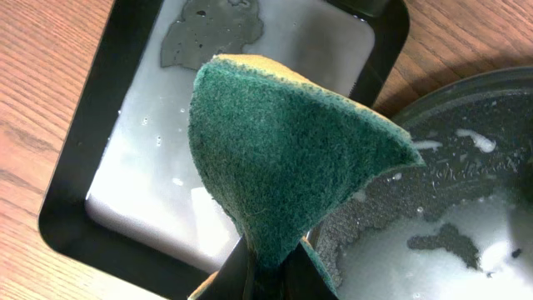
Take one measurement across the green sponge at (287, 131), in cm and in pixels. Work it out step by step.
Real size: about 4.7 cm
Edge pixels: (207, 189), (338, 95)
Size in the image = sqrt((338 - 207)^2 + (189 - 95)^2) = 161 px
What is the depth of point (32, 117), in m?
0.231
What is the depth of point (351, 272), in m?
0.244
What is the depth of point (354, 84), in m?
0.220
